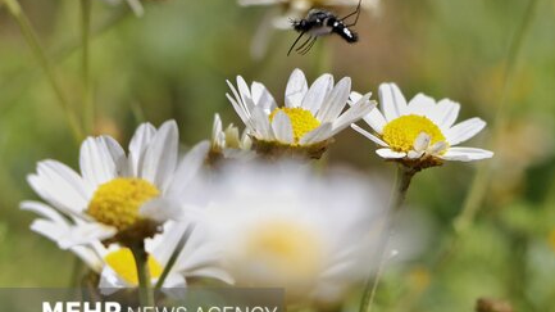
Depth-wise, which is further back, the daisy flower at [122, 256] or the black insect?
the black insect

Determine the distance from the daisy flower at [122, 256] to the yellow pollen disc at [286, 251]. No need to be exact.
0.04 m

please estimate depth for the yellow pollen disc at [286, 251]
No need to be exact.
0.20 m

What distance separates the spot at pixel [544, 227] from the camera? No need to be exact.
0.33 m

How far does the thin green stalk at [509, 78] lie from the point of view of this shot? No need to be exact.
0.29 m

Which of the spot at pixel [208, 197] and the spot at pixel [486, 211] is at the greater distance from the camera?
the spot at pixel [486, 211]

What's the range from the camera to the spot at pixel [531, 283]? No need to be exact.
0.32 m

